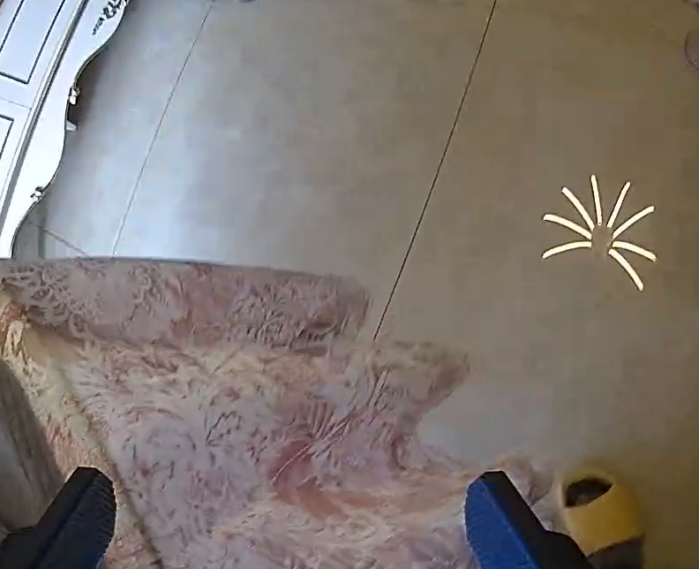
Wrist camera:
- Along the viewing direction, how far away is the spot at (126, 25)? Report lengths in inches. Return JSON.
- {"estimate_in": 60.3}
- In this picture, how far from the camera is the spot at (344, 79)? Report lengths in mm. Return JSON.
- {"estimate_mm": 1105}
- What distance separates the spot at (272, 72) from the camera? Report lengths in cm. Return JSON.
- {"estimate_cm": 120.3}
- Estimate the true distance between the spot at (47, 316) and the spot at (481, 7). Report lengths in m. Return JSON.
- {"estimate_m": 1.002}
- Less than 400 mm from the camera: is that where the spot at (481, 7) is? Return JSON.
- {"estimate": false}
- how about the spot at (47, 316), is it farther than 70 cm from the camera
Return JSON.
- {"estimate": false}
